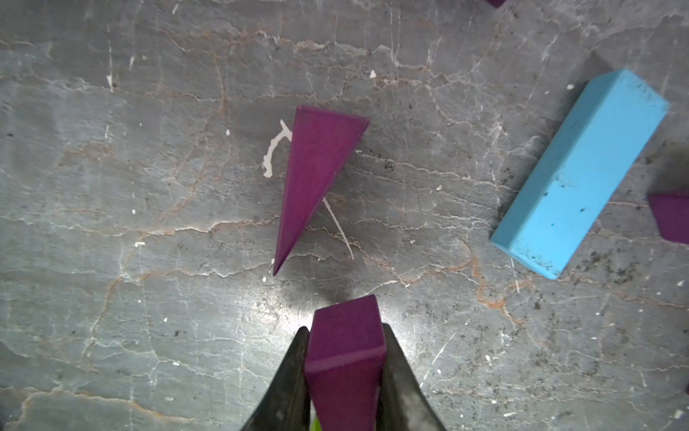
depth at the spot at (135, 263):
4.4 inches
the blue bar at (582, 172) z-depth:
4.1 inches
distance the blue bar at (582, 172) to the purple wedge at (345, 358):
4.8 inches
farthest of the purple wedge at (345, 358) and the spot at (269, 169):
The spot at (269, 169)
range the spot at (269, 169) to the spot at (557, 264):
5.4 inches
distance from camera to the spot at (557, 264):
4.3 inches
